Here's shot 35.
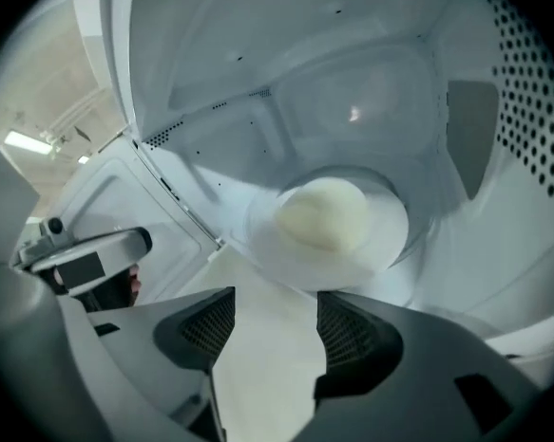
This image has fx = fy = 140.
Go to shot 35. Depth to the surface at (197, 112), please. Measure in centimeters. Roughly 16.0 centimetres.
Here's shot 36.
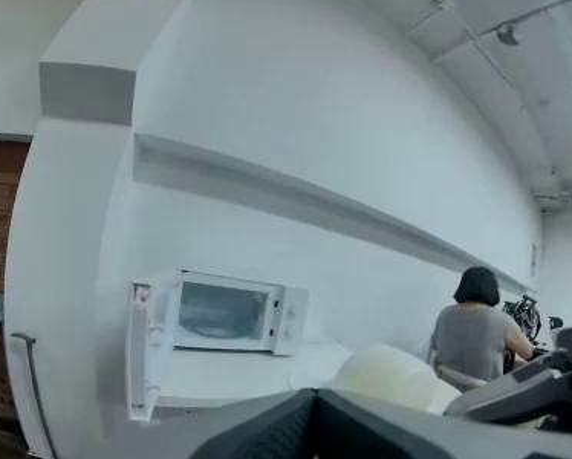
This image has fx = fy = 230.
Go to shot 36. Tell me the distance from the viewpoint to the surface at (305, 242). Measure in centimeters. Roughly 118.6 centimetres.
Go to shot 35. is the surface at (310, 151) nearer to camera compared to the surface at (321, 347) No.
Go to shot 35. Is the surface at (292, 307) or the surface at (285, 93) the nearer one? The surface at (292, 307).
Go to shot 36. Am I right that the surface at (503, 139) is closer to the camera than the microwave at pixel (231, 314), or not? No.
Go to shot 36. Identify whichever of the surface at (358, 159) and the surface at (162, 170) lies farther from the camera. The surface at (358, 159).
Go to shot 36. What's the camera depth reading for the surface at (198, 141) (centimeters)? Roughly 89.5 centimetres.
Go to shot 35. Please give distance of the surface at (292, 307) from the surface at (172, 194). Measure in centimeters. Roughly 22.1 centimetres.
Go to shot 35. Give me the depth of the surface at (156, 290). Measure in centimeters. Roughly 19.3 centimetres.
